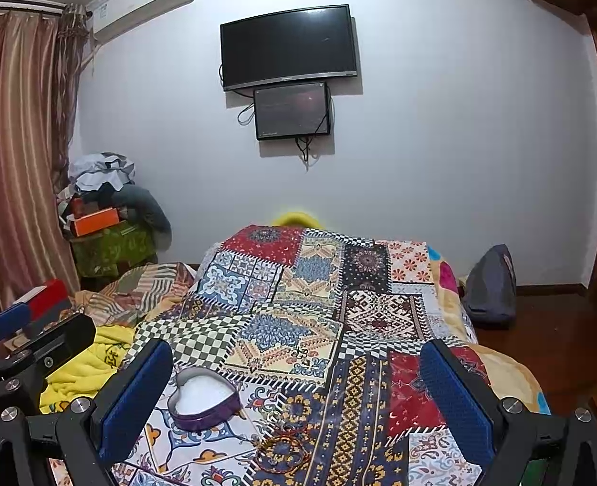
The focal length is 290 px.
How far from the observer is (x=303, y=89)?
1367mm

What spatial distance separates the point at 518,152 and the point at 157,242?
7.813 ft

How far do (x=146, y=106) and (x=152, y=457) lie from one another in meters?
1.967

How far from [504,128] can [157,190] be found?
2158 mm

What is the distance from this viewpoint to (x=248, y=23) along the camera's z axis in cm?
128.4

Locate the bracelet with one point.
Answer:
(281,453)

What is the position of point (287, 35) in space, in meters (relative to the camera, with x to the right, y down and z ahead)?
(-0.052, -1.098, 1.279)

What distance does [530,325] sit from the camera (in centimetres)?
126.1

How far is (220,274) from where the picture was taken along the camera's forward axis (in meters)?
0.805

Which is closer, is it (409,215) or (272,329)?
(272,329)

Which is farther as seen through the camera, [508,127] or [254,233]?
[508,127]

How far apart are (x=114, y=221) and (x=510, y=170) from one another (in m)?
2.282

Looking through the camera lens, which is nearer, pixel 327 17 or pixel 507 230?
pixel 327 17

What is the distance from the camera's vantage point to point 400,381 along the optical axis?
375 mm

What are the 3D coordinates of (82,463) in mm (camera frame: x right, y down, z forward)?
(-49, 49, 38)

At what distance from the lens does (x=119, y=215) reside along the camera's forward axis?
151.6 cm

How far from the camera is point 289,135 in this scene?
146.7 cm

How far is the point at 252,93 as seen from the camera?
58.50 inches
